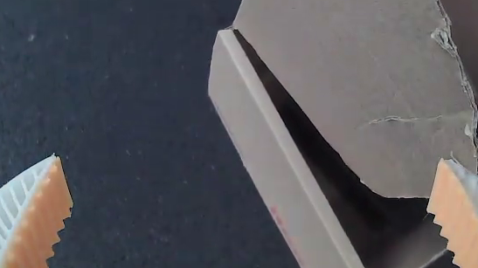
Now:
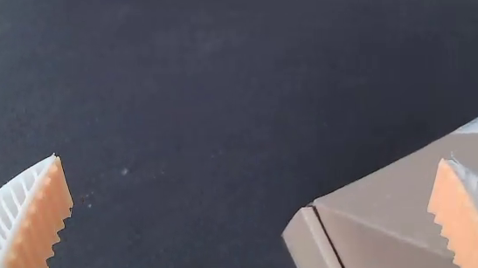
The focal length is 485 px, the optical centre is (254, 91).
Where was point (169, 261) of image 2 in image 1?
[76, 138]
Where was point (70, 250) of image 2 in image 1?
out of view
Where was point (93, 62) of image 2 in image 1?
out of view
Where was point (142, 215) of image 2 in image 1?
[46, 86]
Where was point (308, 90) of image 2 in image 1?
out of view
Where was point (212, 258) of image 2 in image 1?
[125, 132]
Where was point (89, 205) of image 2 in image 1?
out of view
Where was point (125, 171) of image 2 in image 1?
[29, 39]
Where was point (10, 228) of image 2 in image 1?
on the gripper
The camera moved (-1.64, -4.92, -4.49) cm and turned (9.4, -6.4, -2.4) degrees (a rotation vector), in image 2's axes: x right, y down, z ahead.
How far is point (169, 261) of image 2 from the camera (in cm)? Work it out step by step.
Match in image 1: (76, 138)
Lens distortion: too large to triangulate
Depth ≈ 30.4 cm
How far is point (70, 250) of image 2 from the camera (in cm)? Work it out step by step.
Match in image 1: out of view, so can't triangulate
Depth ≈ 30.0 cm
